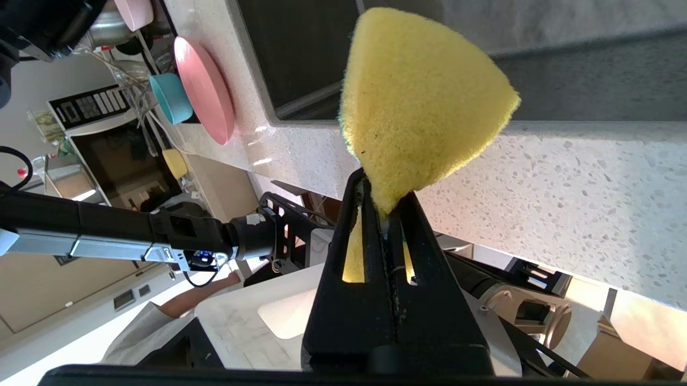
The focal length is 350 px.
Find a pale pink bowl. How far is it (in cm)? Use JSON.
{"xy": [199, 71], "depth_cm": 61.5}
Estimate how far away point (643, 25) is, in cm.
31.0
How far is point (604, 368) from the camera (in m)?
1.106
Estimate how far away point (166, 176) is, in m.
1.526
